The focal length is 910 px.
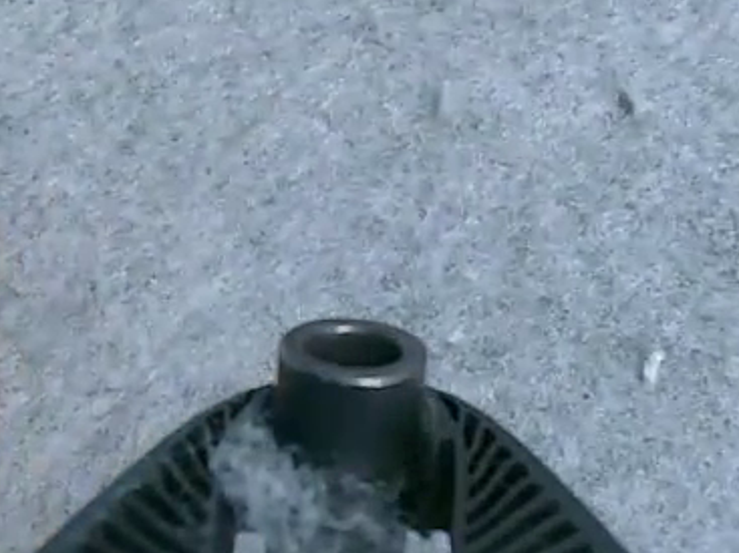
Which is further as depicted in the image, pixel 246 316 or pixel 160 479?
pixel 246 316

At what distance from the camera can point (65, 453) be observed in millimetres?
261

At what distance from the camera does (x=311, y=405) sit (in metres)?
0.11

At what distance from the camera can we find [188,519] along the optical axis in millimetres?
100

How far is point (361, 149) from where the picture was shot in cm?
28.4

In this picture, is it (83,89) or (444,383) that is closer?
(444,383)

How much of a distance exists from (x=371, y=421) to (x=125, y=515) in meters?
0.03

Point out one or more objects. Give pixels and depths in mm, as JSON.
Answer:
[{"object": "dark sleeve", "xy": [347, 409], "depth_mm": 107}]

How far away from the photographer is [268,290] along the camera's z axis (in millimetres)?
269

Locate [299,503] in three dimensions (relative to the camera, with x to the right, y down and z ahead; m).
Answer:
(-0.008, 0.026, 0.107)

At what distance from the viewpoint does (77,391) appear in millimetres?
268

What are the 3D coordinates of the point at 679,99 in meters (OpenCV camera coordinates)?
(0.094, -0.053, 0.270)

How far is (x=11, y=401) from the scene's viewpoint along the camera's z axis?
27.1 cm

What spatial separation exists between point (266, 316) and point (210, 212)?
0.04m

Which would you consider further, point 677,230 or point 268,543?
point 677,230

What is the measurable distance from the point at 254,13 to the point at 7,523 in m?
0.18

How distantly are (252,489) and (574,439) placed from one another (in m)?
0.15

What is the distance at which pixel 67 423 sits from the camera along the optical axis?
0.27 m
